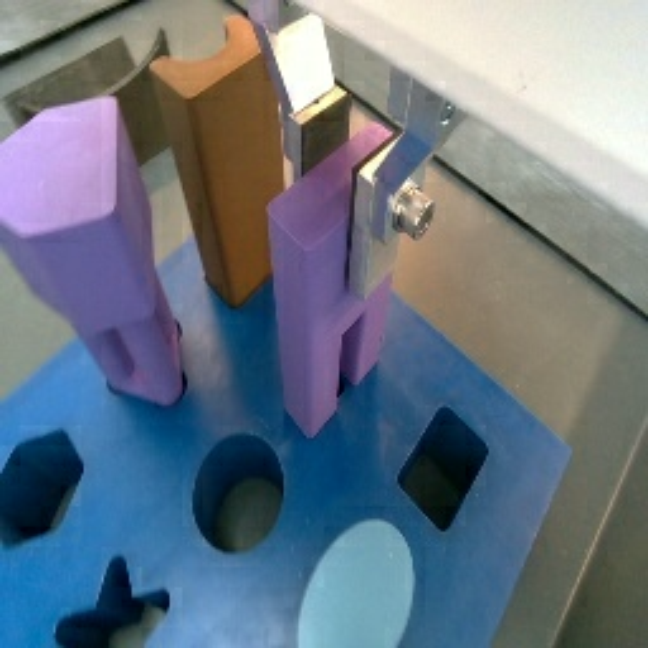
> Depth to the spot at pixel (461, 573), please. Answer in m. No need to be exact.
Approximately 0.17 m.
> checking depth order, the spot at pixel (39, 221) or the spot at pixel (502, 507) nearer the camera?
The spot at pixel (39, 221).
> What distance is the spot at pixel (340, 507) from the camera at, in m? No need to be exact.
Approximately 0.18 m.
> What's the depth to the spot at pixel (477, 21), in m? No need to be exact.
Approximately 0.06 m.
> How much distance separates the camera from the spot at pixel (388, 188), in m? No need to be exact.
Approximately 0.11 m.
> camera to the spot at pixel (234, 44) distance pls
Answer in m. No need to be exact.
Approximately 0.17 m.
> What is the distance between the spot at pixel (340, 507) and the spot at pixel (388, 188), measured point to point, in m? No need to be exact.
Approximately 0.12 m.
